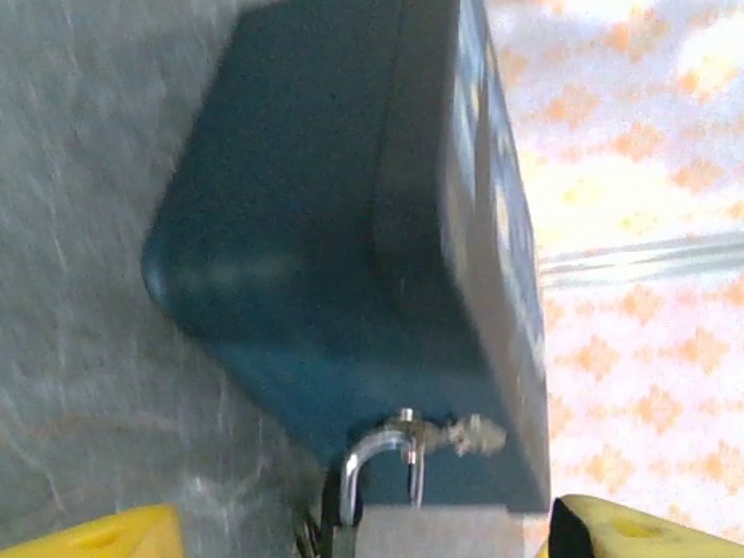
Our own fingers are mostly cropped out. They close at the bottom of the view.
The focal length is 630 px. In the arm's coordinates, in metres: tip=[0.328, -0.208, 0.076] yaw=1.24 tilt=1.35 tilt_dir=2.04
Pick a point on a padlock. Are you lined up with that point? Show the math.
Padlock: at (339, 534)
Going straight down, the gripper lands at: (34, 529)
Gap right in the image ~ 0.094 m
Gap up in the image ~ -0.004 m
Image right, in the arm's axes = (cos(yaw), sin(yaw)) = (cos(1.24), sin(1.24)) = (0.325, 0.946)
Image up, in the arm's axes = (-sin(yaw), cos(yaw)) = (-0.946, 0.325)
Move = gap right * image right + gap up * image up = 0.094 * (0.325, 0.946) + (-0.004) * (-0.946, 0.325) = (0.034, 0.088) m
Goal = tip + move = (0.328, -0.208) + (0.034, 0.088) = (0.362, -0.120) m
Length of the move = sqrt(0.034**2 + 0.088**2) = 0.094 m
Lined up (within 0.02 m)? 0.094 >= 0.02, so no
